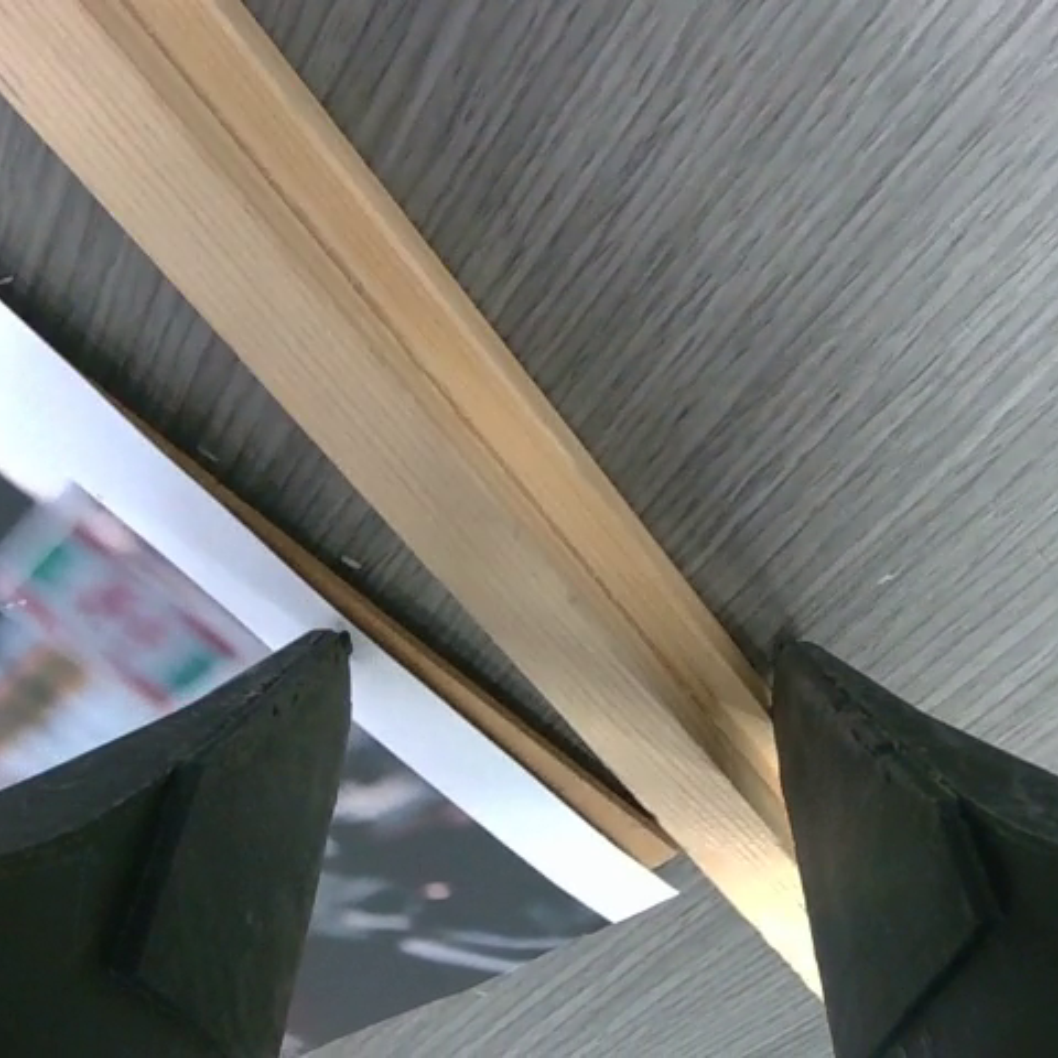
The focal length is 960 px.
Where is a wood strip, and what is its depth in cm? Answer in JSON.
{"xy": [148, 82], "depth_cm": 10.3}
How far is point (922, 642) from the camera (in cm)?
14.6
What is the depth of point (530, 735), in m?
0.164
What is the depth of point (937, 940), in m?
0.082
